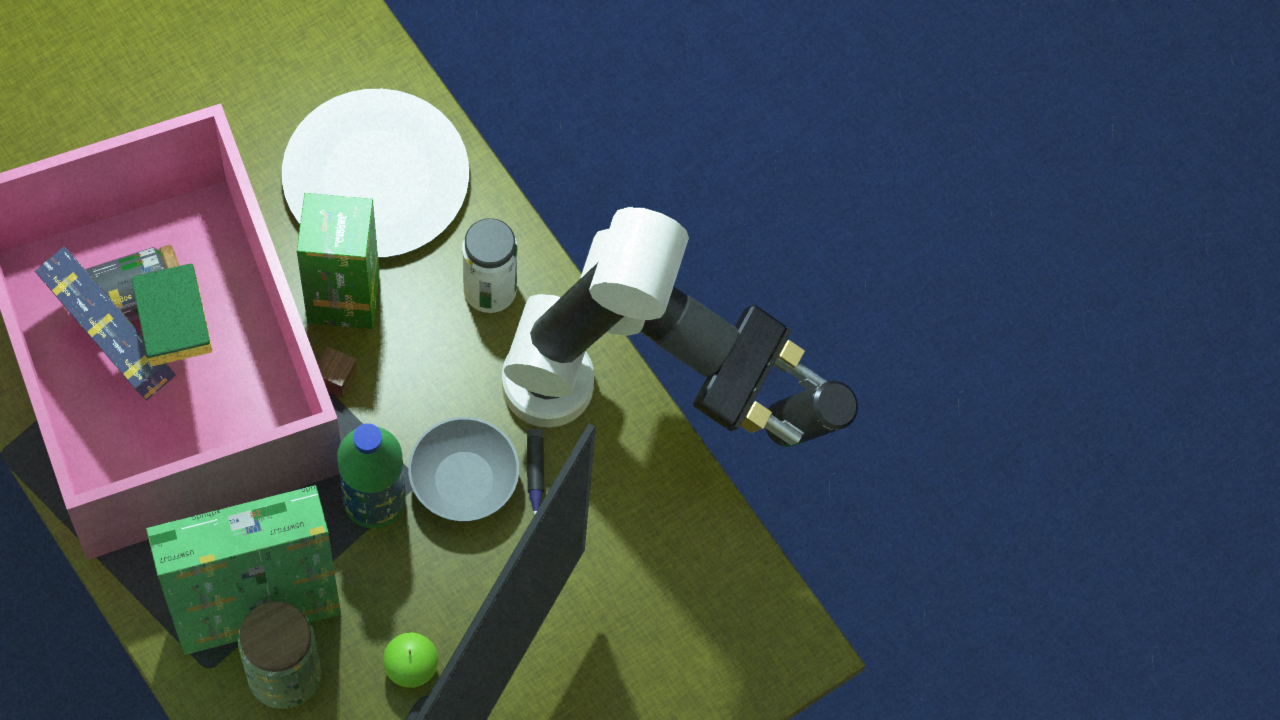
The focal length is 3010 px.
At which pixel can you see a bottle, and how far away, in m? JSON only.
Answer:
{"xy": [372, 476], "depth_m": 3.219}

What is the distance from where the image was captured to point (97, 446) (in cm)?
337.5

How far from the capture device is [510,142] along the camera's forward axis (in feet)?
13.858

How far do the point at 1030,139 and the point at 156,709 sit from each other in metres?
1.452

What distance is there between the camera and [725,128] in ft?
13.935

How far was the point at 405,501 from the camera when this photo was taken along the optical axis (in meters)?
3.368

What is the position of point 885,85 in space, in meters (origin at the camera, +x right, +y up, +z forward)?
(0.349, 0.391, 4.284)

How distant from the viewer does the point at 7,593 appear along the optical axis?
3.945m

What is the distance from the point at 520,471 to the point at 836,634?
0.399m

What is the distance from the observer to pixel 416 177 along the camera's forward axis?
3.516 m

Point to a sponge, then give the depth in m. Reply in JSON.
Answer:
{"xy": [171, 314], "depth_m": 3.279}

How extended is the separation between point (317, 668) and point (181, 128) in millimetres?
621

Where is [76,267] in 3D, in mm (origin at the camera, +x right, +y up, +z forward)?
(-624, 102, 3335)

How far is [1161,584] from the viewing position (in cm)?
402.2

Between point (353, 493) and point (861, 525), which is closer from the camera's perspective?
point (353, 493)

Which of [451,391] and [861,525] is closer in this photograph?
[451,391]

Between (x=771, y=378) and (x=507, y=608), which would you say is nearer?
(x=507, y=608)

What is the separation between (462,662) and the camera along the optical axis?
9.322ft

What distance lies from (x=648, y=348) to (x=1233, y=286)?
2.699 ft
